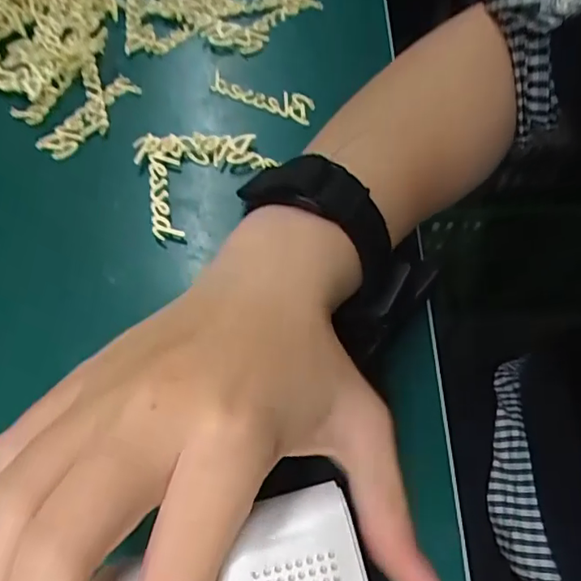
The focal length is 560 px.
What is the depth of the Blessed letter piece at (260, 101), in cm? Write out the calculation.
Opposite edges: (214, 74), (313, 111)
Actual span ≈ 6.2 cm
Span in pixels = √((313 − 214)² + (111 − 74)²) = 106 px
Distance = focal length × actual span / span in pixels = 560 × 6.2 / 106 = 32.8 cm
